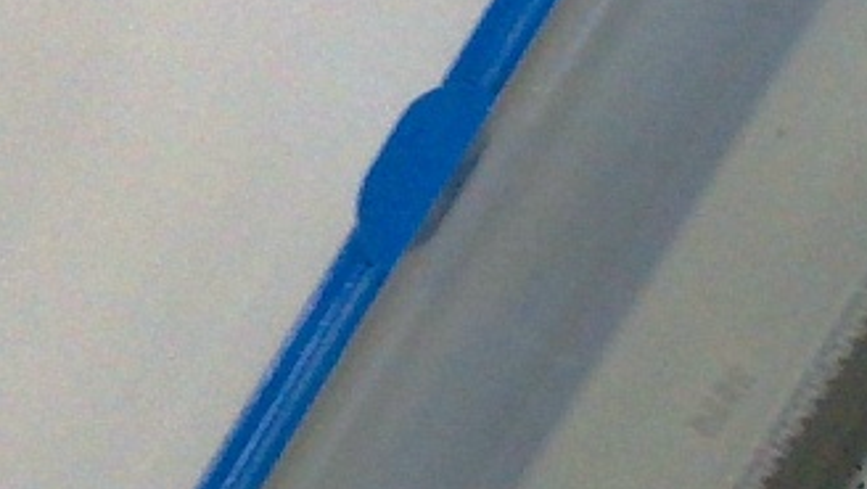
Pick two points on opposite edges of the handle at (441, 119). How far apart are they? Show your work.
Actual size ≈ 2.7 cm
Endpoints: (414, 104), (476, 139)
Apparent size = sqrt((476 - 414)^2 + (139 - 104)^2) = 71 px
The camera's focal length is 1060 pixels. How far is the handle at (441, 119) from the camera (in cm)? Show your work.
Depth = focal length * actual size / apparent size = 1060 * 2.7 / 71 = 40.3 cm
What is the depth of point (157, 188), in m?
0.429
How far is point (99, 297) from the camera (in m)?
0.434
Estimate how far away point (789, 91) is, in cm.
43.1
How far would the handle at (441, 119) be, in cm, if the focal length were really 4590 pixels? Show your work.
Depth = focal length * actual size / apparent size = 4590 * 2.7 / 71 = 174.5 cm
